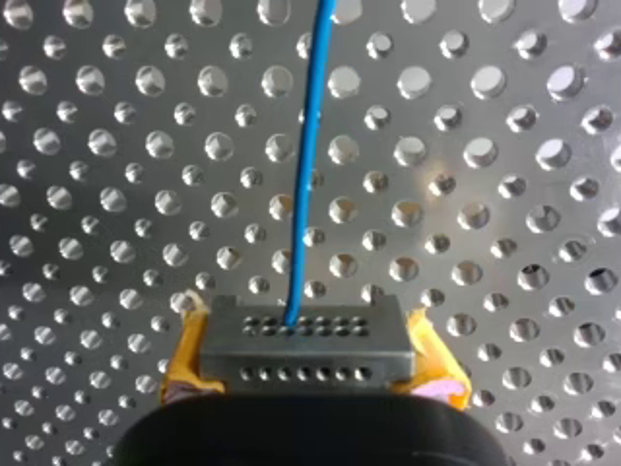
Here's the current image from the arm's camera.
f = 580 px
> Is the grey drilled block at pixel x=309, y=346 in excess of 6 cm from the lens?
Yes.
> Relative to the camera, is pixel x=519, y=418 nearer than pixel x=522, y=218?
No.
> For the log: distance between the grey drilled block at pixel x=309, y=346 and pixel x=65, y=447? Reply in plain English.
I get 20.2 cm.
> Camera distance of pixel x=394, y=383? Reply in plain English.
10.7 cm, roughly.
